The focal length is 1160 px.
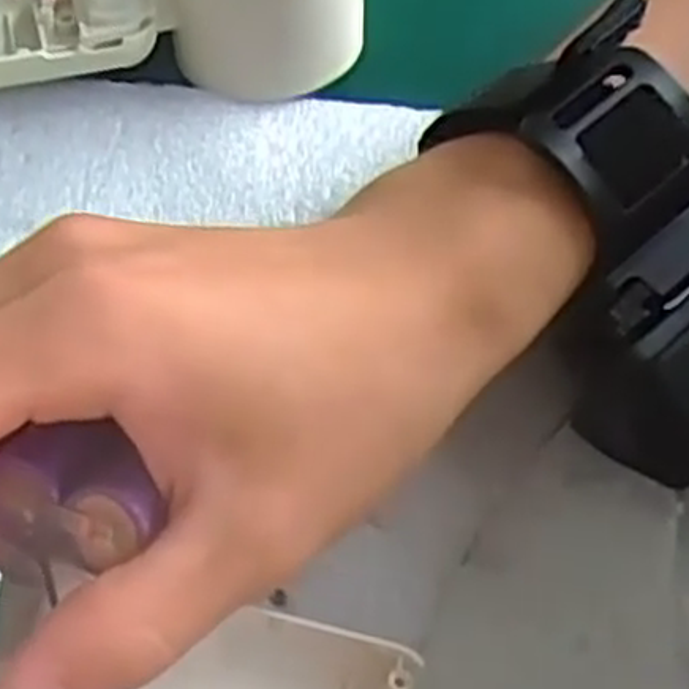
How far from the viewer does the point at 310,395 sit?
0.201 metres

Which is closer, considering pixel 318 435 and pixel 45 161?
pixel 318 435

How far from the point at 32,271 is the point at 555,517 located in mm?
132

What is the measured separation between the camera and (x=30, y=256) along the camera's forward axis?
0.657 ft

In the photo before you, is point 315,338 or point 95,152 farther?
point 95,152

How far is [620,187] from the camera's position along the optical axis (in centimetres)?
24.3

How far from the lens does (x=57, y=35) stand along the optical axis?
313mm

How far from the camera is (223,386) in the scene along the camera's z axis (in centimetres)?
19.2

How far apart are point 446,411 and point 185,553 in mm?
59

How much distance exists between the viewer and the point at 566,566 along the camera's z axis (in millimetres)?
260

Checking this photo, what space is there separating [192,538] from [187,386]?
0.026 meters

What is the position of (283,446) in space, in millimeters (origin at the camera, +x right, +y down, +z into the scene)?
(-11, 17, 198)

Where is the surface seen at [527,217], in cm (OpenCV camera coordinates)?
(3.6, -2.6, 24.1)

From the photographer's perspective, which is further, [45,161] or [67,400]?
[45,161]

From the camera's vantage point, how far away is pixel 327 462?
0.667ft

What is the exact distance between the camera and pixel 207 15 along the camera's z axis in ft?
1.016

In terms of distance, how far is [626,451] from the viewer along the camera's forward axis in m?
0.264

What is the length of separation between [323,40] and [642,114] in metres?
0.105

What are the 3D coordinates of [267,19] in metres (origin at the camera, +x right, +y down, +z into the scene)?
(-0.021, -0.087, 0.310)

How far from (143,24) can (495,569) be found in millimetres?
165

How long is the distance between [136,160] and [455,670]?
0.500 feet
